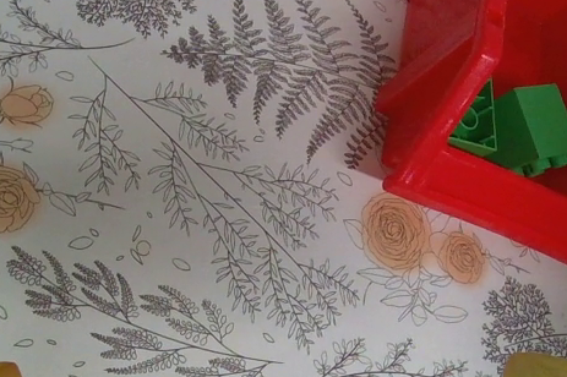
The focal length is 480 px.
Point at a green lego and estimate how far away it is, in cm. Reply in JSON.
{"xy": [535, 134], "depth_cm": 23.7}
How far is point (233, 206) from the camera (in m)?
0.209
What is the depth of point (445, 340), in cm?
22.8
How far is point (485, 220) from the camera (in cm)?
21.8
